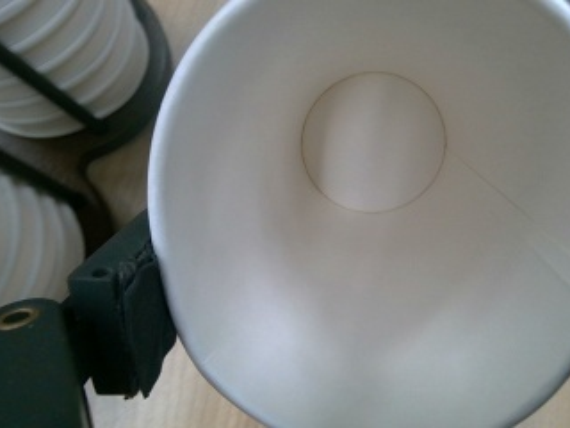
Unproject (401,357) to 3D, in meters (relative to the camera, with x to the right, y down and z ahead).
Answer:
(0.027, 0.033, 0.088)

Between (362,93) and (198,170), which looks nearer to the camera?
(198,170)

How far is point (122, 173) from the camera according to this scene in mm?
201

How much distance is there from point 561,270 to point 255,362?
0.067 m

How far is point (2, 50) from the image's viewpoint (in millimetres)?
129

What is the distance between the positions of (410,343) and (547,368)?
2.8 centimetres

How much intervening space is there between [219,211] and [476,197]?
0.223 feet

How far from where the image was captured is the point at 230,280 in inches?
3.60

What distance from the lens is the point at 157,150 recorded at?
2.83 inches

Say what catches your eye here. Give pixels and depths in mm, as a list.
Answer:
- cup (382, 222): 135 mm

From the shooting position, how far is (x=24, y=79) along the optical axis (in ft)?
0.466

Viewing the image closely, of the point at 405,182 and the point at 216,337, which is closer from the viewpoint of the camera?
the point at 216,337

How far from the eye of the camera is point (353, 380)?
8.5 cm

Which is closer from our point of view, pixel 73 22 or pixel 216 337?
pixel 216 337

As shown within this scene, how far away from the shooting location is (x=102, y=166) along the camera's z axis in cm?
20.1

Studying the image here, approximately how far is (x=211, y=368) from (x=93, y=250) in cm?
12.5

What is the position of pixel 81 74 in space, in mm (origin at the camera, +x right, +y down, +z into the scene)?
(-82, -57, 162)

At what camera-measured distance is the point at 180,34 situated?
0.217 m
